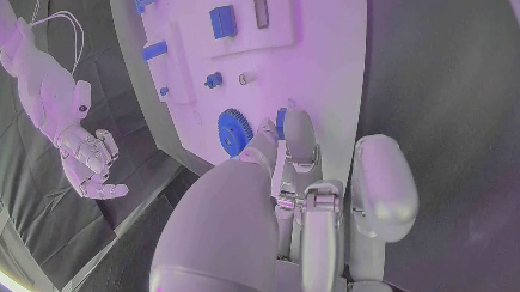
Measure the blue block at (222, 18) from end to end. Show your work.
True size ~ 2.0 cm
Endpoints: (220, 7), (226, 34)
Size in the image = sqrt((226 - 220)**2 + (34 - 7)**2) = 28 px
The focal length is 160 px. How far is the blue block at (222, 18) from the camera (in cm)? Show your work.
Distance = focal length * true size / size in the image = 160 * 2.0 / 28 = 11.4 cm
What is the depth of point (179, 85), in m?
0.232
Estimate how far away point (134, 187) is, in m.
1.071
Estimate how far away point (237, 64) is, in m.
0.155
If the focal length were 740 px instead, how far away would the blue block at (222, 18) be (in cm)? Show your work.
Distance = focal length * true size / size in the image = 740 * 2.0 / 28 = 52.9 cm
